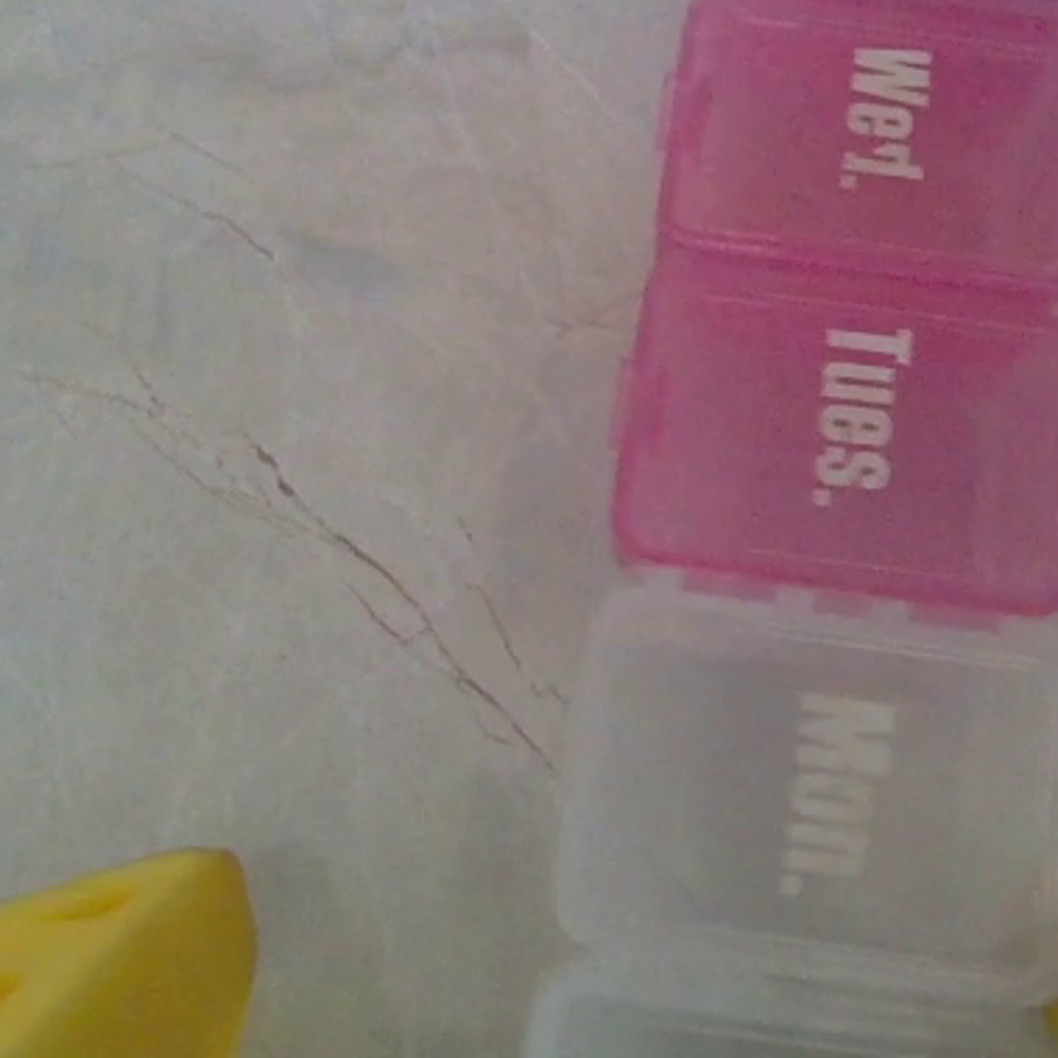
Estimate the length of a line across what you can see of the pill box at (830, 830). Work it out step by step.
True size: about 2.8 cm
Edges: (812, 976), (857, 618)
Apparent size = sqrt((857 - 812)^2 + (976 - 618)^2) = 361 px
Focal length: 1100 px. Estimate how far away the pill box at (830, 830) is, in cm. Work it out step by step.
Distance = focal length * true size / apparent size = 1100 * 2.8 / 361 = 8.5 cm
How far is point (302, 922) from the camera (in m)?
0.100
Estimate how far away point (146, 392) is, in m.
0.114
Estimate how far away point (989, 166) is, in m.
0.095
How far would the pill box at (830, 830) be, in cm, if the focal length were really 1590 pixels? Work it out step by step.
Distance = focal length * true size / apparent size = 1590 * 2.8 / 361 = 12.3 cm
